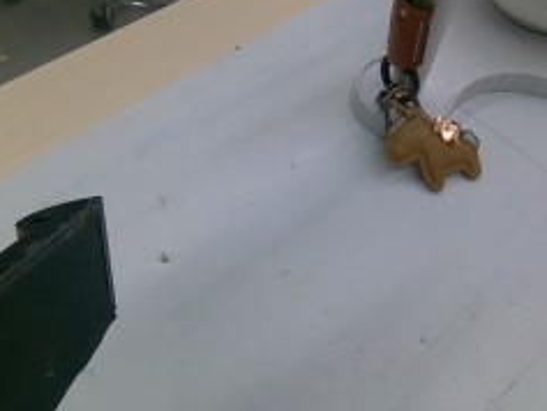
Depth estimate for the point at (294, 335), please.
9.0 inches
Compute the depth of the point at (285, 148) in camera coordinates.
11.0 inches
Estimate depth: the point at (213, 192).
10.4 inches
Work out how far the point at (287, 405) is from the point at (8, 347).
6.6 inches
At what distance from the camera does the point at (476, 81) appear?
11.5 inches
